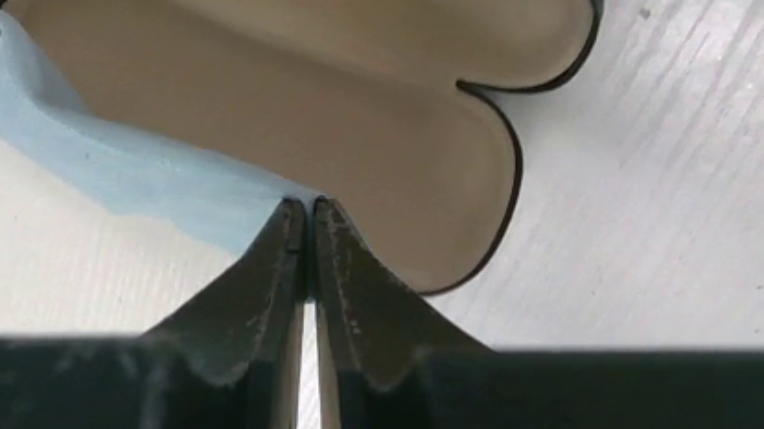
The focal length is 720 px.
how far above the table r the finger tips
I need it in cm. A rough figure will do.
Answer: 7 centimeters
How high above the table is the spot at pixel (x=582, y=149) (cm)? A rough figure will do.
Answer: 0 centimeters
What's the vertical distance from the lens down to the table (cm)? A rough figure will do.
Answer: 20 centimeters
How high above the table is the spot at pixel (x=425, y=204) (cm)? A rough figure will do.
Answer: 2 centimeters
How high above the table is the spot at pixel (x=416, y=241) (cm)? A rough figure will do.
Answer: 3 centimeters
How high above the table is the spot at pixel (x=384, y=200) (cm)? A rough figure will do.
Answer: 2 centimeters
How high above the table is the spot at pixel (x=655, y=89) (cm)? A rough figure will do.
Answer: 0 centimeters
